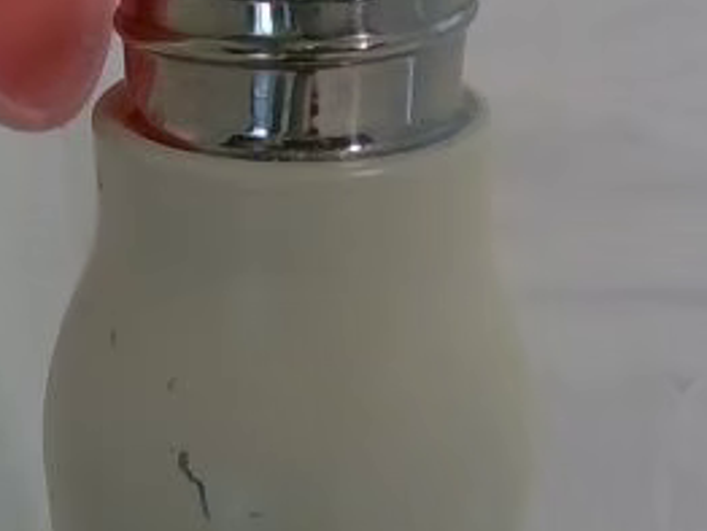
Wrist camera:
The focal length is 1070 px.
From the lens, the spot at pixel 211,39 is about 10.7 centimetres away.
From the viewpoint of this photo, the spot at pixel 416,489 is 12.3 centimetres away.
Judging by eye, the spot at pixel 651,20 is 49.1 centimetres from the camera.
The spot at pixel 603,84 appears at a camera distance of 49.2 centimetres.
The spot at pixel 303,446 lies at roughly 11.8 centimetres from the camera.
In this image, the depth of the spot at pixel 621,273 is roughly 48.3 centimetres.
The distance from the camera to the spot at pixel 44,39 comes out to 14.7 centimetres.
